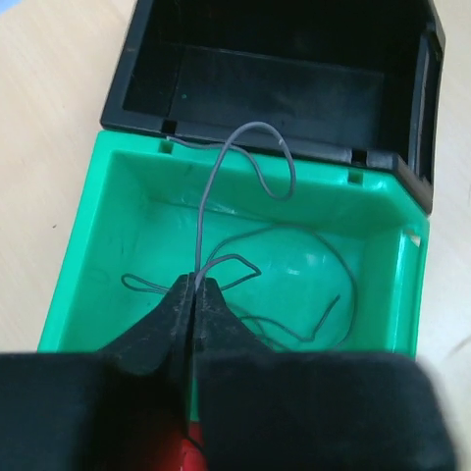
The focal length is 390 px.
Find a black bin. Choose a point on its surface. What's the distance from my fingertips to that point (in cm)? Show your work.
Where the fingertips would meet: pixel (197, 282), depth ≈ 14.9 cm
Black bin: pixel (341, 74), depth ≈ 26.6 cm
Forward = object depth - fingertip depth = 26.6 - 14.9 = 11.7 cm
Right of the fingertips ≈ 9.6 cm
Down from the fingertips ≈ -13.3 cm
Straight-line distance = √(forward² + right² + down²) = √(11.7² + 9.6² + (-13.3)²) = 20.1 cm
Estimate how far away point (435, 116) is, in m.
0.222
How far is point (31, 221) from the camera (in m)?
0.258
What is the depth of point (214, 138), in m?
0.179
